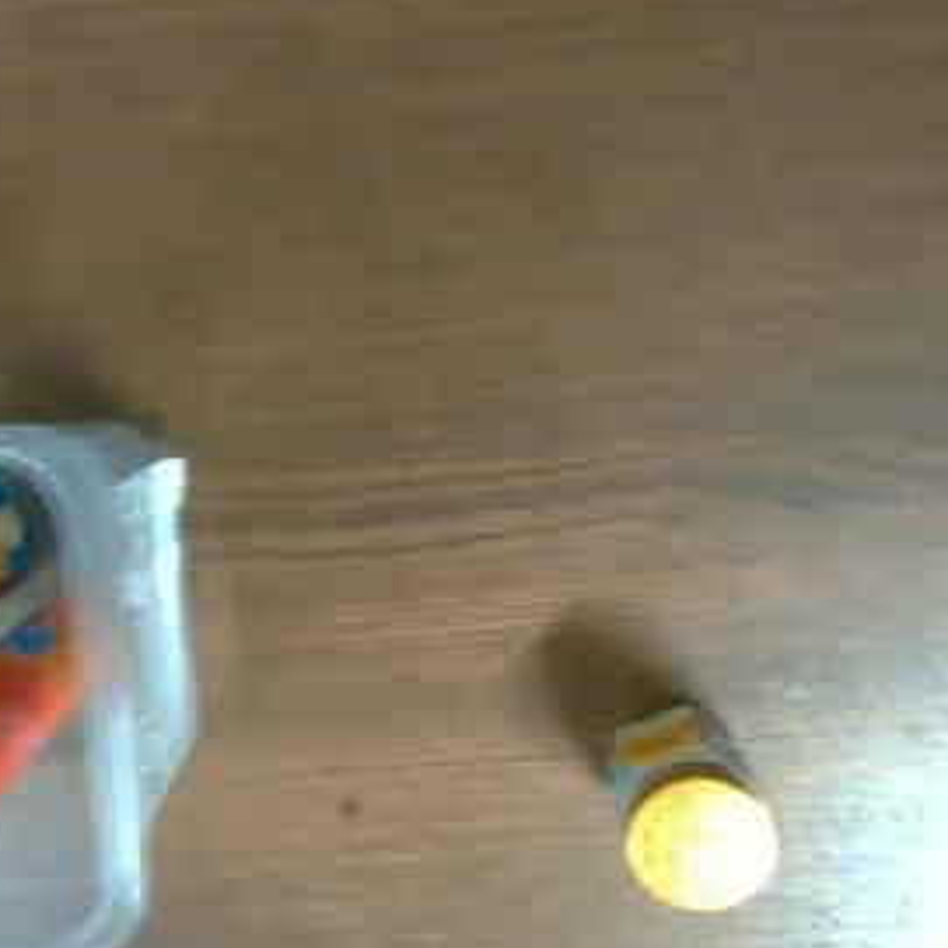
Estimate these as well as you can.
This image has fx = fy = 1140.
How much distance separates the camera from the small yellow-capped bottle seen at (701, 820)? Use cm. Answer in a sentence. The small yellow-capped bottle seen at (701, 820) has a depth from the camera of 30.9 cm.
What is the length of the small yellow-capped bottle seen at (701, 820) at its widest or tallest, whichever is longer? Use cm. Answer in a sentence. End to end, the small yellow-capped bottle seen at (701, 820) spans about 5.7 cm.
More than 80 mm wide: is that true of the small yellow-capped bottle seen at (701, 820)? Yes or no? No.
